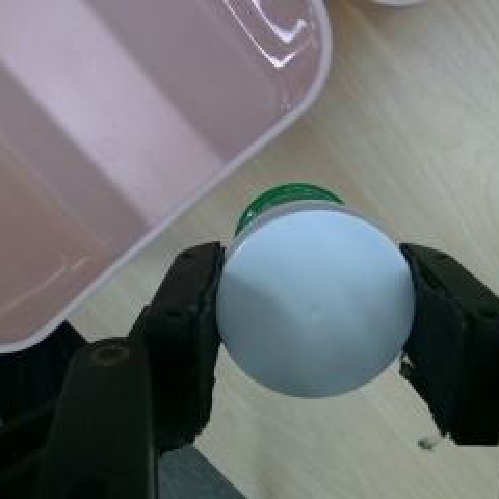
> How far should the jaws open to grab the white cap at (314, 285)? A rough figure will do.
approximately 0.04 meters
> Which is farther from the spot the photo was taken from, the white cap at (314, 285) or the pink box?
the pink box
